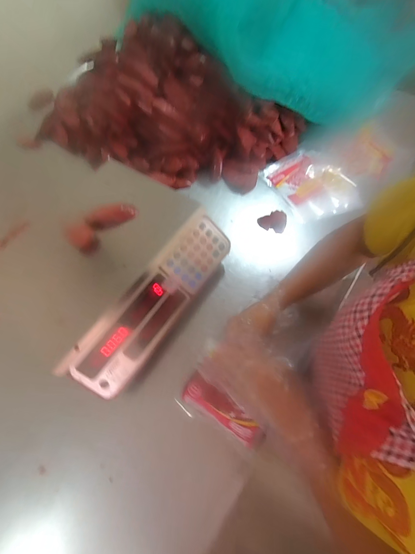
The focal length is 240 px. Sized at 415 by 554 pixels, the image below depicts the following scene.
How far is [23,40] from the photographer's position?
87.1cm

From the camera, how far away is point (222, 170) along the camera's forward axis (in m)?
0.630

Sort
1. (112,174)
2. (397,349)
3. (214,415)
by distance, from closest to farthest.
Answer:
(397,349)
(214,415)
(112,174)

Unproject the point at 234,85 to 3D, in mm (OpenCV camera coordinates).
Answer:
(62, -435, 555)

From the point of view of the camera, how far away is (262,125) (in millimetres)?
621

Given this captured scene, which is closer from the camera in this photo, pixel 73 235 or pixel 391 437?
pixel 391 437

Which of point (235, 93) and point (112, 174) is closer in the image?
point (112, 174)

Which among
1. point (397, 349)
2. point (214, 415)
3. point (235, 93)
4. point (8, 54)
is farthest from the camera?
point (8, 54)

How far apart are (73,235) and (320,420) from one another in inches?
18.00

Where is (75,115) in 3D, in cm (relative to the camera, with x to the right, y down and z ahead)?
(-34.8, -42.5, 64.3)

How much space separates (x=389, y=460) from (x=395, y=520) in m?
0.039

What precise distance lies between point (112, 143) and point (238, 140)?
1.072 ft

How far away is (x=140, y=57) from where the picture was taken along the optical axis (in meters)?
0.538

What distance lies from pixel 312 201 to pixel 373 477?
0.534 meters

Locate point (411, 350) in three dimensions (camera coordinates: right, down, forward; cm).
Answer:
(17.8, 6.5, 21.3)

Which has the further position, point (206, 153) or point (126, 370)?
point (206, 153)

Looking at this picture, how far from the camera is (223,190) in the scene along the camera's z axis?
2.029 ft

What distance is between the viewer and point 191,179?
2.090ft

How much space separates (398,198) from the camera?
341mm

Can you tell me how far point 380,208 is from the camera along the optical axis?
359 millimetres

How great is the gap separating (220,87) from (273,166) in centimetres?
22.1

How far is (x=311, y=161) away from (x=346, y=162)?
128 mm

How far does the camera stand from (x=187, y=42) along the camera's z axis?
1.738 ft
